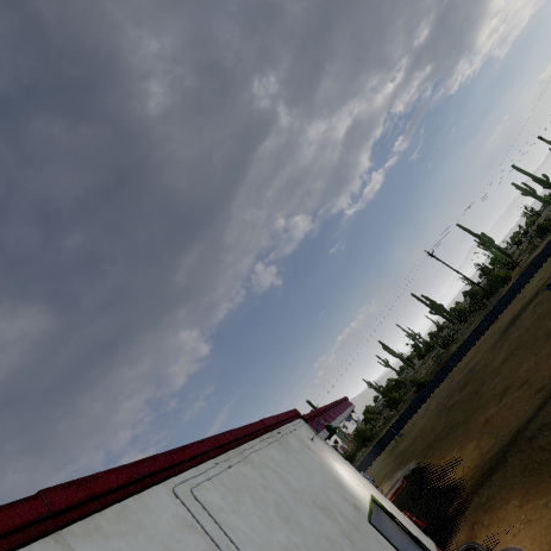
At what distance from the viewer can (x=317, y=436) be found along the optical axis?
30.2 ft

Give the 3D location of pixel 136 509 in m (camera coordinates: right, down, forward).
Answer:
(-1.14, 1.93, 2.85)

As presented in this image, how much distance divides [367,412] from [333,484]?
5880 centimetres

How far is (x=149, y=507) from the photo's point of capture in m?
2.97

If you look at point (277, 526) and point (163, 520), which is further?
point (277, 526)

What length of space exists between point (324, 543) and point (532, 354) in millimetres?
15150

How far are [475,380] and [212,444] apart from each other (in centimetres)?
2075

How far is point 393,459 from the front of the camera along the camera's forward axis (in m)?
23.3

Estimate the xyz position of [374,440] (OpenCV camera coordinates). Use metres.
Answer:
(10.18, 17.52, 38.69)

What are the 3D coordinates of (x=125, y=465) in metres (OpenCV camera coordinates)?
(-1.32, 1.69, 3.09)

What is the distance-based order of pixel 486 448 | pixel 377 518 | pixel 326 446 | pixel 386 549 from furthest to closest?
pixel 486 448
pixel 326 446
pixel 377 518
pixel 386 549

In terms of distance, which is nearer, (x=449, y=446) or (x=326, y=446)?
(x=326, y=446)

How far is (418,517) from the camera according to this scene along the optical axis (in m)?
12.9

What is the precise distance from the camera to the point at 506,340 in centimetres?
2159

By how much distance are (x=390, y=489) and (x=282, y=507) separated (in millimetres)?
16647

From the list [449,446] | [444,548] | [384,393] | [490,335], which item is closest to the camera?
[444,548]

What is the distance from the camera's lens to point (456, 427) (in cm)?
1759

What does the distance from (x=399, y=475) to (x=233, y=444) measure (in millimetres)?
18564

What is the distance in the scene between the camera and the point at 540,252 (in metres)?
35.5

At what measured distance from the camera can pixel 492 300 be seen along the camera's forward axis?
134 feet

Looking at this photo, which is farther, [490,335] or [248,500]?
[490,335]

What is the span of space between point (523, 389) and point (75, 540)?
1581cm

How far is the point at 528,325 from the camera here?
65.0ft
